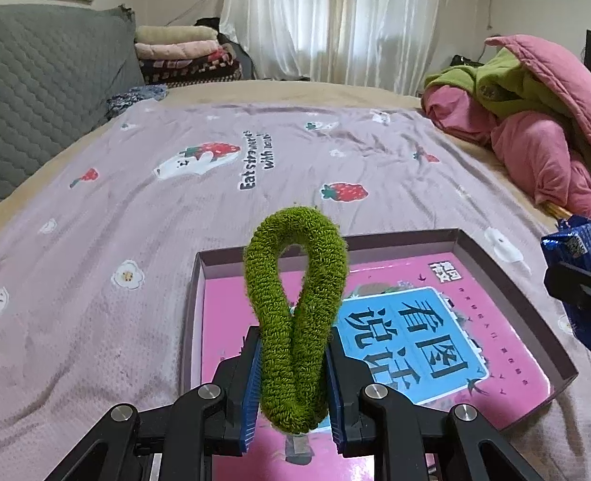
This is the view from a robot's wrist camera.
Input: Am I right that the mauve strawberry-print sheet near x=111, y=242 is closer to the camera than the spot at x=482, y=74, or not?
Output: yes
